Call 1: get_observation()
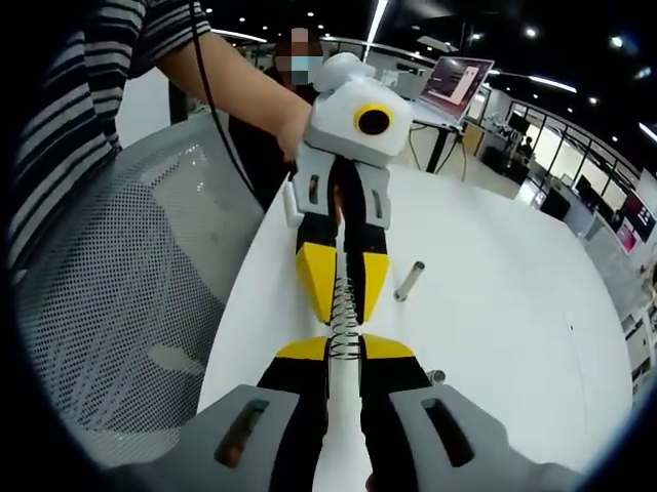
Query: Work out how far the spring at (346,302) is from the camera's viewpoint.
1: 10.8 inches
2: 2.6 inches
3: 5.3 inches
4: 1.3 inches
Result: 3
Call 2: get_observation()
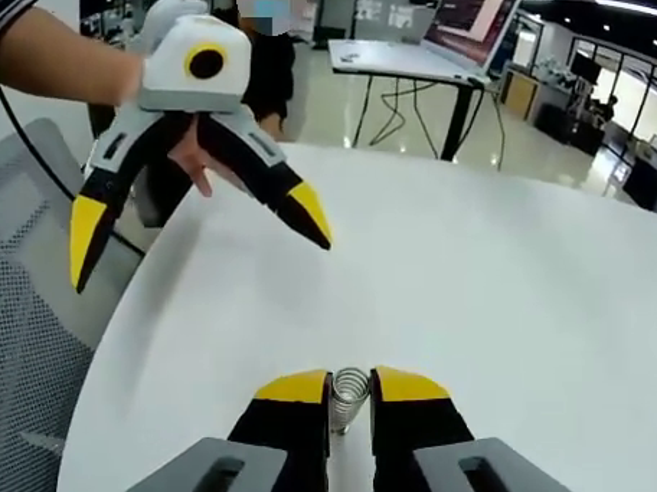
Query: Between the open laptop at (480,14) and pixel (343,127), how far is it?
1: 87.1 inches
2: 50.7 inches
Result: 1
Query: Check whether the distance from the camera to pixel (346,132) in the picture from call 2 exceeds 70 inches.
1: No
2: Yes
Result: 2
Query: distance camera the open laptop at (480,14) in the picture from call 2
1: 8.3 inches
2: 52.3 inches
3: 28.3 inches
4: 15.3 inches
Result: 4
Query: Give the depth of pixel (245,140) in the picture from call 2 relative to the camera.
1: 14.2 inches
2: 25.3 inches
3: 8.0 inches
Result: 3
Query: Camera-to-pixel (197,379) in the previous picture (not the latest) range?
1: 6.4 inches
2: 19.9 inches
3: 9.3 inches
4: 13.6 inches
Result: 1
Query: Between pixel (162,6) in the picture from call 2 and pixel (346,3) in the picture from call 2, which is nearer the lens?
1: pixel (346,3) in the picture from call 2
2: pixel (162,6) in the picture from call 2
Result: 2
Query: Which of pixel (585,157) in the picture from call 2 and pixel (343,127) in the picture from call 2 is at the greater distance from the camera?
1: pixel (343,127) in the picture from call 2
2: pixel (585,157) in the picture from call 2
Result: 2
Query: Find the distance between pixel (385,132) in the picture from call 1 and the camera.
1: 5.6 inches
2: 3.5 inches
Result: 1
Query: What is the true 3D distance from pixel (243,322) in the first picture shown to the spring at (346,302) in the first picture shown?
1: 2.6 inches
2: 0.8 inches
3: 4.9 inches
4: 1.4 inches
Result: 3
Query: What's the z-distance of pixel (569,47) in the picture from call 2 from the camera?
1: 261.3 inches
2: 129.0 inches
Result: 2
